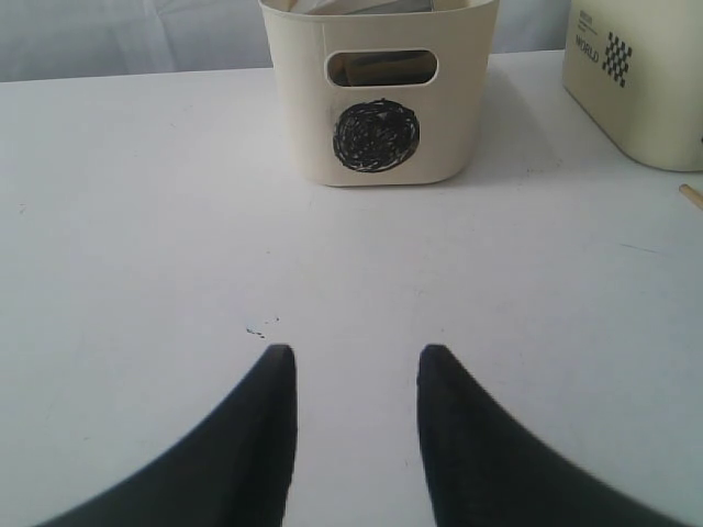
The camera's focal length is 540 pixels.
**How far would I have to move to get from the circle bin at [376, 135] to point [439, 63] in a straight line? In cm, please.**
7.2

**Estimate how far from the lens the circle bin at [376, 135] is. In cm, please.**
41.6

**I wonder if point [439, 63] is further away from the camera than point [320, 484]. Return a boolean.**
true

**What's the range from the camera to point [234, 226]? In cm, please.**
42.3

